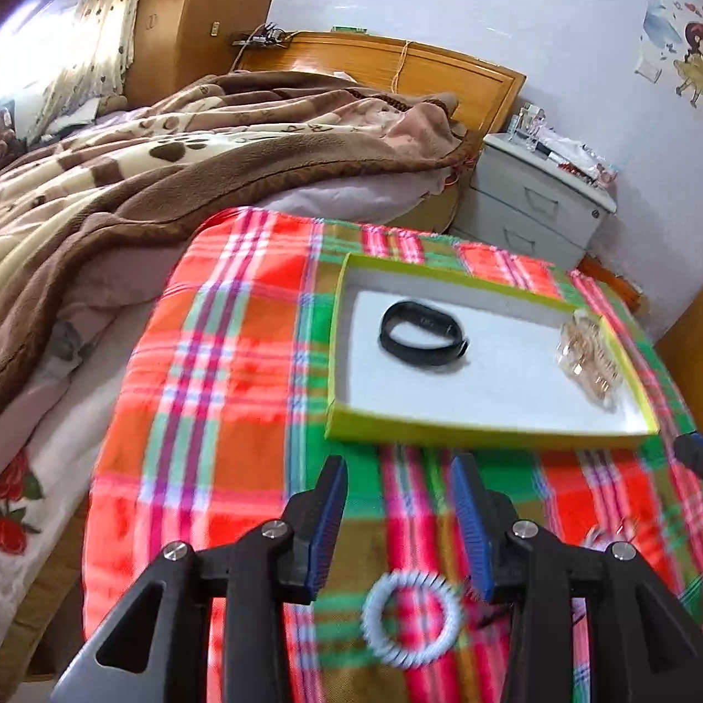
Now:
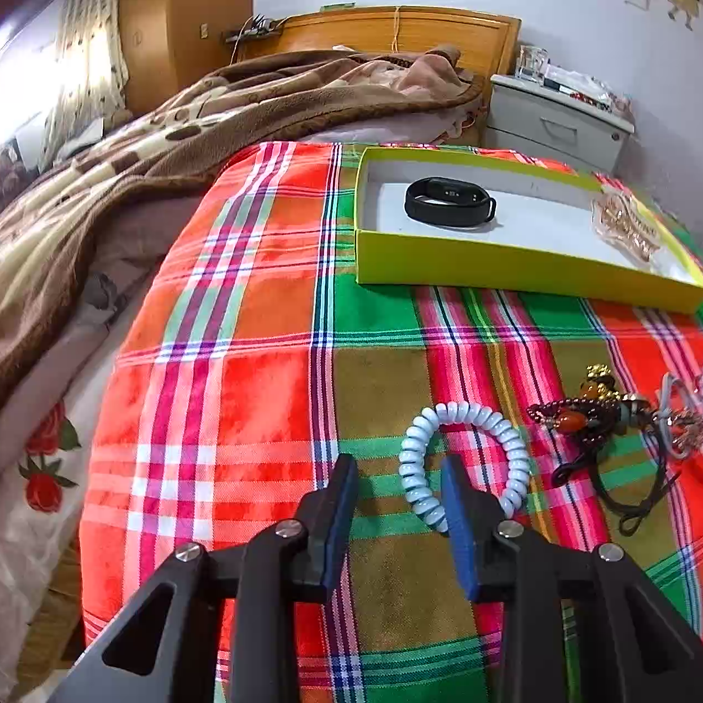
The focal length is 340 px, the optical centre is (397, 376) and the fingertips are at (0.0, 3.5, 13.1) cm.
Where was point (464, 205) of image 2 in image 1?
[436, 347]
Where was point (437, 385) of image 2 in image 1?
[392, 553]
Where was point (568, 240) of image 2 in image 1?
[529, 384]
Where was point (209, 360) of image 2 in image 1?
[191, 512]
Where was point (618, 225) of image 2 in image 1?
[582, 360]
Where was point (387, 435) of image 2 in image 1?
[348, 592]
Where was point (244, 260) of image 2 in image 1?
[216, 385]
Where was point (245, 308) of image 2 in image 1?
[220, 456]
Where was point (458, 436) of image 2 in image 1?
[407, 596]
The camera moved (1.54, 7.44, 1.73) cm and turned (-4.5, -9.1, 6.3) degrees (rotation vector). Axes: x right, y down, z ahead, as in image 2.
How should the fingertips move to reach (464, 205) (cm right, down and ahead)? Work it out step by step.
Match in image 1: (436, 347)
Lens distortion: too large to triangulate
Depth ≈ 20.9 cm
Right of the camera ≈ 4.5 cm
Down from the camera ≈ -11.7 cm
From the fingertips = (right, down, depth) − fingertips = (4.5, -11.7, 20.9) − (0.0, 3.5, 13.1) = (4.5, -15.2, 7.8) cm
Between the fingers? no
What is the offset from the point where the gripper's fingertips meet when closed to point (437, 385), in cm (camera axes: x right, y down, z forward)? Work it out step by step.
Match in image 1: (392, 553)
Lens distortion: too large to triangulate
Depth ≈ 14.8 cm
Right of the camera = (x − centre x) × depth / focal length = (437 − 397) × 14.8 / 340 = 1.7 cm
Down from the camera = (y − centre y) × depth / focal length = (385 − 376) × 14.8 / 340 = 0.4 cm
From the fingertips = (right, down, depth) − fingertips = (1.7, 0.4, 14.8) − (0.0, 3.5, 13.1) = (1.7, -3.1, 1.7) cm
Between the fingers? no
